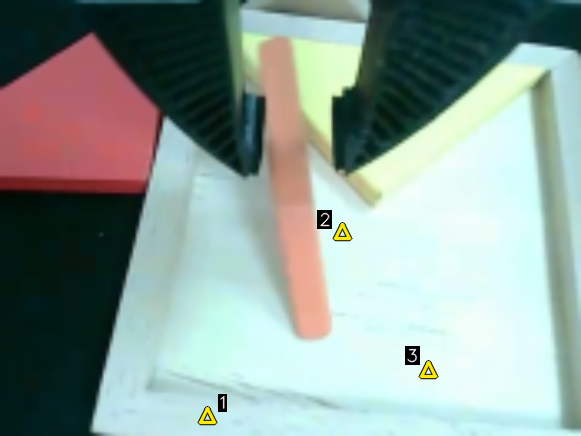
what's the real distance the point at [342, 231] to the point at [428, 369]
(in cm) The point at [428, 369] lies at a distance from the point at [342, 231] of about 4.2 cm.
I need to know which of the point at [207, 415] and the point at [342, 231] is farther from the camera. Checking the point at [207, 415] against the point at [342, 231], the farther from the camera turns out to be the point at [342, 231].
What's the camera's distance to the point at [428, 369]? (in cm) Looking through the camera, the point at [428, 369] is about 13.4 cm away.
